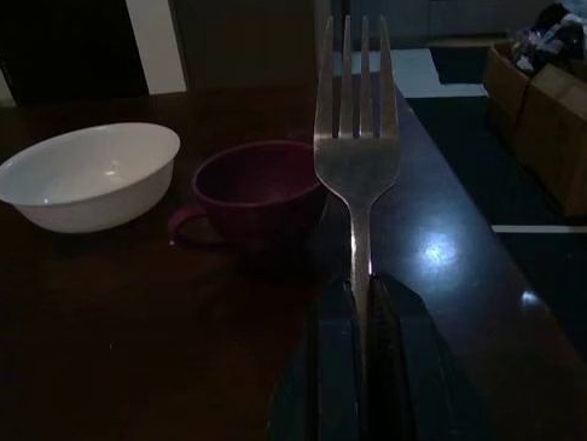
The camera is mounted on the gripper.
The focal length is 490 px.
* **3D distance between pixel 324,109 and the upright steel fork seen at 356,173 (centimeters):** 2
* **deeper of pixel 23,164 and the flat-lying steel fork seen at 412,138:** Not in the image.
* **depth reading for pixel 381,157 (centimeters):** 13
